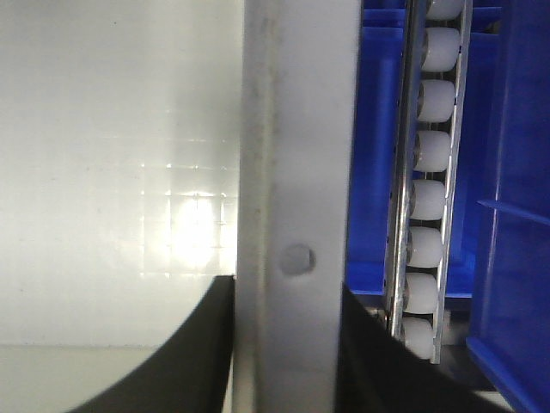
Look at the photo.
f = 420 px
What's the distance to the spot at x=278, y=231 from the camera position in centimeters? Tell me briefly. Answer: The spot at x=278, y=231 has a depth from the camera of 8 cm.
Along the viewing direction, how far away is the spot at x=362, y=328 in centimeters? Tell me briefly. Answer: Relative to the camera, the spot at x=362, y=328 sits at a depth of 8 cm.
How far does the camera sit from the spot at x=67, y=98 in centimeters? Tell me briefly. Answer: Looking through the camera, the spot at x=67, y=98 is about 28 cm away.
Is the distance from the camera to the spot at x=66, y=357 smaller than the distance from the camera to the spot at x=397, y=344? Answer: no
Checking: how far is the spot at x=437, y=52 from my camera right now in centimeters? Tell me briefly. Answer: The distance from the camera to the spot at x=437, y=52 is 30 cm.
